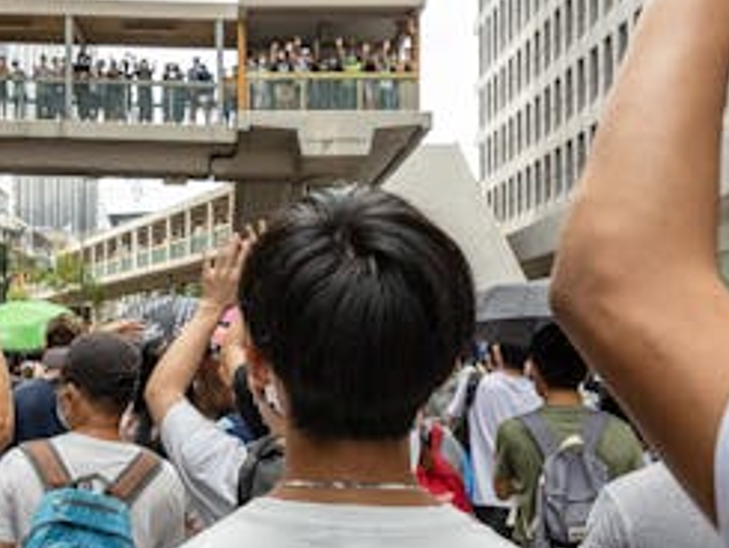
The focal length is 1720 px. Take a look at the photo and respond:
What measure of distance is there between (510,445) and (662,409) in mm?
5137

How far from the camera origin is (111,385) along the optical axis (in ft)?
17.9

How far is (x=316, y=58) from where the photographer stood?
38.0 metres

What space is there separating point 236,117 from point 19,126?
461 centimetres

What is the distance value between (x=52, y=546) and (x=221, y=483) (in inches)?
22.6

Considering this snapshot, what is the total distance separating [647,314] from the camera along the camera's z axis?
128 cm

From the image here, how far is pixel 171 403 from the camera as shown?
4.49m

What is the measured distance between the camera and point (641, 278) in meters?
1.28

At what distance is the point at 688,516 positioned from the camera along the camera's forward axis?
4.09 metres

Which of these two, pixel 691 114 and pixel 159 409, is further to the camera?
pixel 159 409

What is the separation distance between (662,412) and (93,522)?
3767 millimetres

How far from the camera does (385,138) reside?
36.8m

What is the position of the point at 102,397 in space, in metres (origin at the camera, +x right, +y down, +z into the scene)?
(-0.84, 0.40, 5.48)

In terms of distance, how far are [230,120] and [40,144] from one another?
4.14m

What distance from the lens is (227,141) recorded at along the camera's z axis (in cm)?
3646

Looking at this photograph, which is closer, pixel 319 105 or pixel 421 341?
pixel 421 341

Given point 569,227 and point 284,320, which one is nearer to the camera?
point 569,227

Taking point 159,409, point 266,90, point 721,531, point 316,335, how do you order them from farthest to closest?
point 266,90 → point 159,409 → point 316,335 → point 721,531

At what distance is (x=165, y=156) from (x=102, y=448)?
32.1 meters

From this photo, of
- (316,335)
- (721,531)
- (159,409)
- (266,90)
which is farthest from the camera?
(266,90)

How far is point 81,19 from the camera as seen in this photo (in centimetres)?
3845

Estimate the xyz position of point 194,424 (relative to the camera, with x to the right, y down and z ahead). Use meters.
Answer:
(-0.45, 0.40, 4.60)

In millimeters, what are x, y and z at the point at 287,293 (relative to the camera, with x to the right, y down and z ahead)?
(-115, 28, 2540)
